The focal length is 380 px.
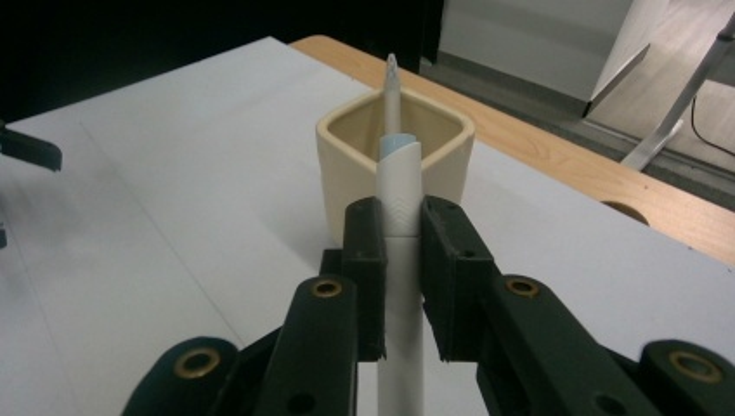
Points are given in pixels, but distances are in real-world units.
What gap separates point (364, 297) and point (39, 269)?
0.34 meters

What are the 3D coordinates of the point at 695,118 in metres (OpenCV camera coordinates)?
(1.376, -0.374, 1.556)

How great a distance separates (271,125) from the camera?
42.6 cm

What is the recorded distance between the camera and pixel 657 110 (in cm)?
160.9

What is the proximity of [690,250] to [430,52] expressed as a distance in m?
1.83

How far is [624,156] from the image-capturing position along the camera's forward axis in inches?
54.81

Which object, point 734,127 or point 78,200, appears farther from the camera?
point 734,127

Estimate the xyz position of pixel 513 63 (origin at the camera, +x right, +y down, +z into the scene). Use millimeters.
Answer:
(661, -648, 1671)

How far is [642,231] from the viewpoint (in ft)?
1.01

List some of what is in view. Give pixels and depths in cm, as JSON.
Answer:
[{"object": "white pen", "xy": [399, 252], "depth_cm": 9.8}, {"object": "cup", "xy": [349, 172], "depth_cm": 22.1}]

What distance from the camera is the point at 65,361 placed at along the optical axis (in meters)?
0.24

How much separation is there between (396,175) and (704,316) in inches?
11.06

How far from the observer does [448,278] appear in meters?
0.08

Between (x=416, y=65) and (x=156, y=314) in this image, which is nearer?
(x=156, y=314)

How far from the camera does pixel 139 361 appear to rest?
9.51 inches

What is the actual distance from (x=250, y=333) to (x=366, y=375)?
0.08 meters

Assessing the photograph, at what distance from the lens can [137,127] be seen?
1.405 feet

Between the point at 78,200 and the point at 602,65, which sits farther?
the point at 602,65
